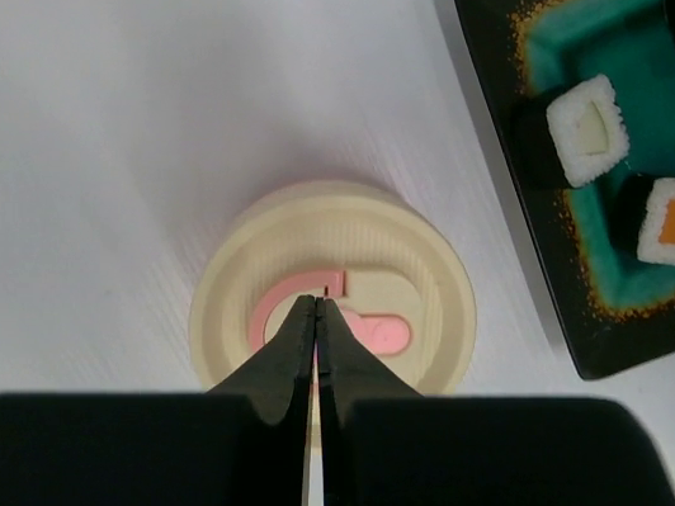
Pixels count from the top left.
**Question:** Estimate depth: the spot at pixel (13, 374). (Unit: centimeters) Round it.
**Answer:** That's 26 cm.

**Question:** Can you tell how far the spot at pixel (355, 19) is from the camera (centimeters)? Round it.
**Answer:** The spot at pixel (355, 19) sits about 23 cm away.

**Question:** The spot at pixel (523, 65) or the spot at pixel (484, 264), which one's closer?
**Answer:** Pretty sure it's the spot at pixel (523, 65).

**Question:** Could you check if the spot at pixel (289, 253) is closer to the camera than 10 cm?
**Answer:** no

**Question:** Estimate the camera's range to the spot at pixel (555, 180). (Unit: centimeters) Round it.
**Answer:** Roughly 22 cm from the viewpoint.

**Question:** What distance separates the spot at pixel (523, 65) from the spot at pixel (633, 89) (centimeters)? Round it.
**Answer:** Around 6 cm.

